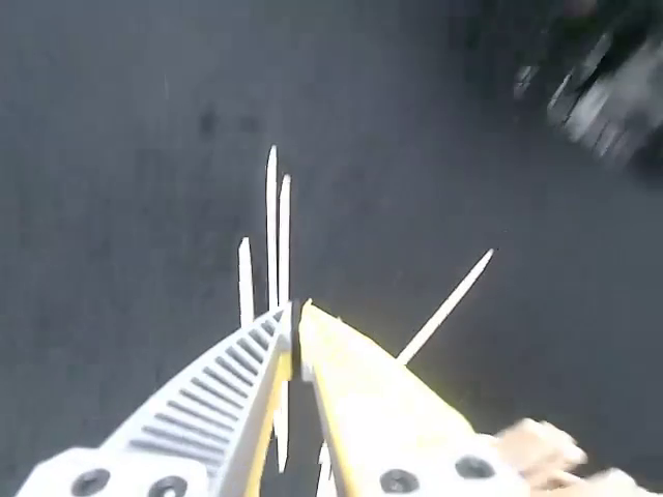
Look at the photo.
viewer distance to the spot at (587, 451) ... 14.1 inches
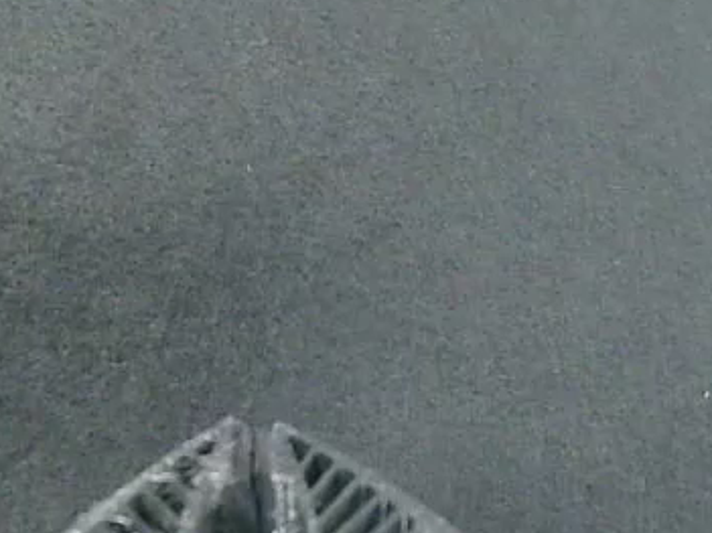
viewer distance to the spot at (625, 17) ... 12.1 inches
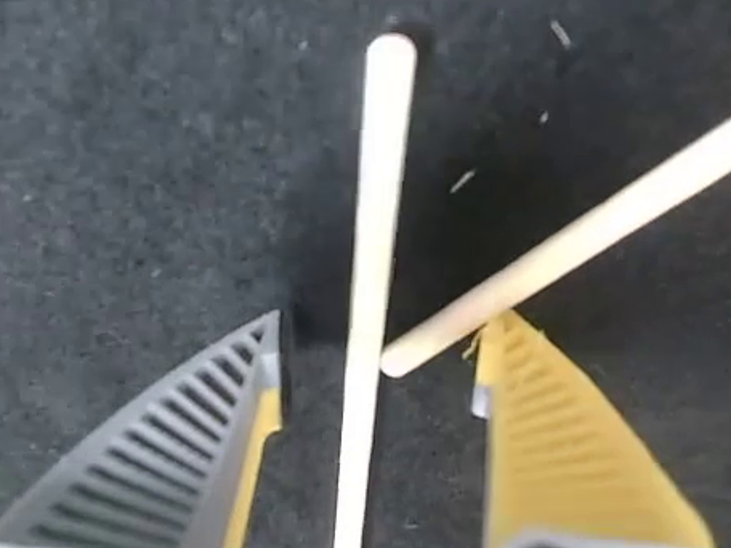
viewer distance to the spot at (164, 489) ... 3.5 inches
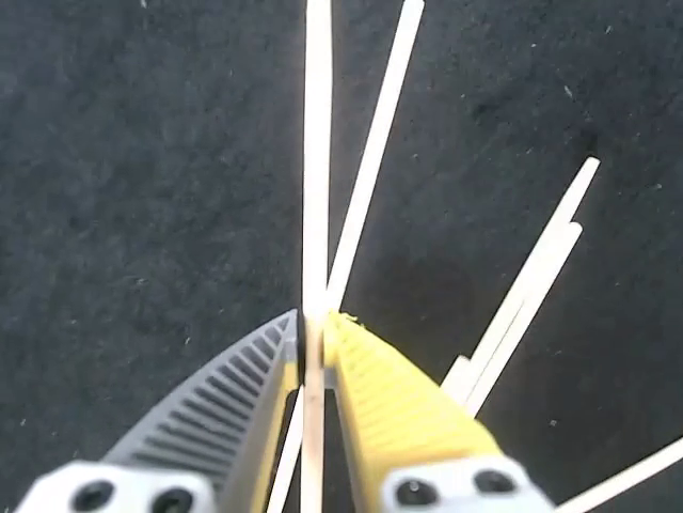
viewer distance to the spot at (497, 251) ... 6.6 inches
